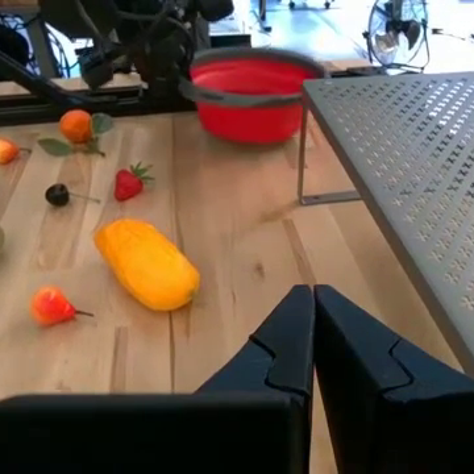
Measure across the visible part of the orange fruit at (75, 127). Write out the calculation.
Actual size ≈ 4.3 cm
Endpoints: (75, 109), (75, 142)
Apparent size = 142 - 109 = 33 px
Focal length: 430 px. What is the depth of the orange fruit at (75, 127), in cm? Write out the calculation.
Distance from the camera = focal length * actual size / apparent size = 430 * 4.3 / 33 = 56.0 cm
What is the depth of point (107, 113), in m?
0.643
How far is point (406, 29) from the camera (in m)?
3.088
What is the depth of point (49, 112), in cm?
62.9
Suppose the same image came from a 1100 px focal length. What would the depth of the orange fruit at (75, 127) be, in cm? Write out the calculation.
Distance from the camera = focal length * actual size / apparent size = 1100 * 4.3 / 33 = 143.3 cm
